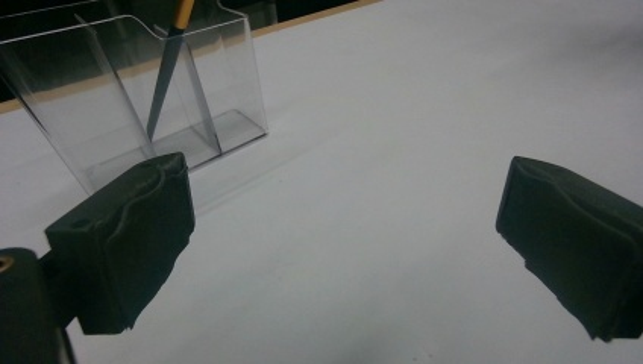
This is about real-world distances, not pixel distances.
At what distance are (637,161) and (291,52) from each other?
0.34m

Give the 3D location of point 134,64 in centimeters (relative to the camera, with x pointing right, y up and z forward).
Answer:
(-10.3, 6.5, 18.0)

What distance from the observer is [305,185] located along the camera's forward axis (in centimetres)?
21.3

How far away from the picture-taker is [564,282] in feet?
0.23

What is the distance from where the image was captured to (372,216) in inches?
7.47

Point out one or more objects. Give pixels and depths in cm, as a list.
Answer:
- box (137,97): 18.8 cm

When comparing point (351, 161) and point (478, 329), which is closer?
point (478, 329)

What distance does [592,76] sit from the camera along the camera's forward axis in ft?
1.01

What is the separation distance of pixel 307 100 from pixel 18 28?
19.6 centimetres

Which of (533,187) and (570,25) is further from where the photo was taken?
(570,25)

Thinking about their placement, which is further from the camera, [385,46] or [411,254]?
[385,46]

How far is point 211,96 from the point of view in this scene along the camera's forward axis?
0.21m

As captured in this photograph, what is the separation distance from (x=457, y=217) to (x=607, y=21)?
43.7 cm

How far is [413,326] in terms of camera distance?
14.0cm

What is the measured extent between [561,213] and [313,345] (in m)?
0.11

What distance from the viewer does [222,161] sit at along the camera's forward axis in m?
0.24

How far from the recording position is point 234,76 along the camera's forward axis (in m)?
0.22

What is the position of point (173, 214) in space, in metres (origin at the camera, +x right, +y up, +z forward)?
(-0.036, -0.008, 0.080)
